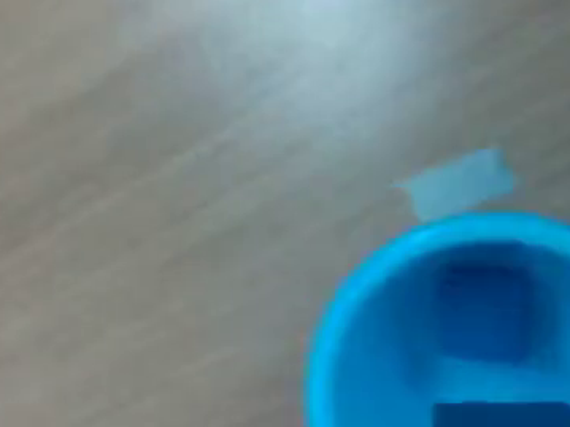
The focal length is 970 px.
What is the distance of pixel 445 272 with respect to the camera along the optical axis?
30.1cm

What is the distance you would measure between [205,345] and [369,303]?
10.1 cm

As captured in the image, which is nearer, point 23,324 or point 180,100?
point 180,100

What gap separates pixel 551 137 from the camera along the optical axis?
0.302 meters

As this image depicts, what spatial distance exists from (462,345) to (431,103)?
0.078 metres

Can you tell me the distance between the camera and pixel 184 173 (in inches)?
13.31

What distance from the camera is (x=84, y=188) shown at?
1.147 ft

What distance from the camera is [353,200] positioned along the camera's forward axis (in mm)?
323

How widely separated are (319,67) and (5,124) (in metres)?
0.118

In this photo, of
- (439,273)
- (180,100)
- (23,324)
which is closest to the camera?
(439,273)

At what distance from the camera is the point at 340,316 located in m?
0.252

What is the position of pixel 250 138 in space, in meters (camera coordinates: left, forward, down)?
(0.012, 0.330, -0.025)

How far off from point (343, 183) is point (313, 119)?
0.93 inches

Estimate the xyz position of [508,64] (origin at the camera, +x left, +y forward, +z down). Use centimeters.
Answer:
(-7.1, 30.3, -4.7)

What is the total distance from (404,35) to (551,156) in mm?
61

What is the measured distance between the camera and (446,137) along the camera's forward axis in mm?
311

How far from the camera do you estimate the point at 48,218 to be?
355 mm

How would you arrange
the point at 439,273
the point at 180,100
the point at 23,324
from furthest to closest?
the point at 23,324 > the point at 180,100 > the point at 439,273

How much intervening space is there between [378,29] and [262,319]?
0.107m

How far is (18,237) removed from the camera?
35.9cm

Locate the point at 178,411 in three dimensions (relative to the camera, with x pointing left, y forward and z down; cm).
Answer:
(3.7, 35.0, 7.0)

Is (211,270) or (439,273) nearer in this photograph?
(439,273)
